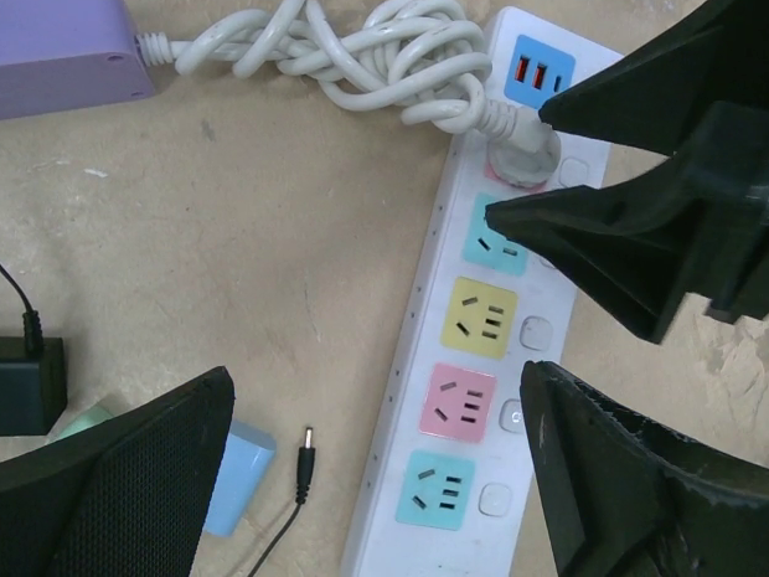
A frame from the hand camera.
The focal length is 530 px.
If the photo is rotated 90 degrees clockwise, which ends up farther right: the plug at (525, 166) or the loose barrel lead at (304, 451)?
The plug

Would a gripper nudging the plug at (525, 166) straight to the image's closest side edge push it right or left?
Right

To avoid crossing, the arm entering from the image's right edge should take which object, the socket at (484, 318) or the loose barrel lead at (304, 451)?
The socket

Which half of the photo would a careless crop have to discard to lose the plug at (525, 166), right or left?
Right

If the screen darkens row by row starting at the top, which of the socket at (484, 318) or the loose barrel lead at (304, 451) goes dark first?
The socket

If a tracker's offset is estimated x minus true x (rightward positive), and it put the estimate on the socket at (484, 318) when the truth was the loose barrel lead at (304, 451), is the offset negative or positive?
Positive

